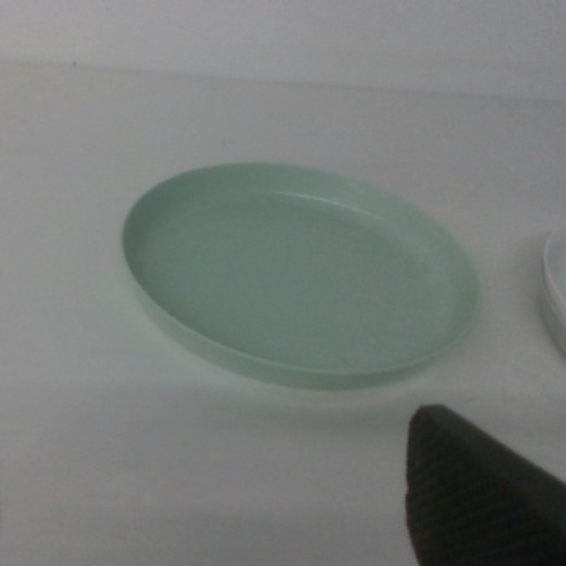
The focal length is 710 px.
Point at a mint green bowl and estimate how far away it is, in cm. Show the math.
Position in the image: (305, 280)
Opposite edges: (122, 233), (470, 320)
Size in pixels = sqrt((470 - 122)**2 + (320 - 233)**2) = 359 px
True size ~ 18.1 cm
Distance from the camera = focal length * true size / size in pixels = 710 * 18.1 / 359 = 35.8 cm
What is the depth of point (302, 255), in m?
0.395
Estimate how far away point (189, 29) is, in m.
0.582
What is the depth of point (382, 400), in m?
0.315
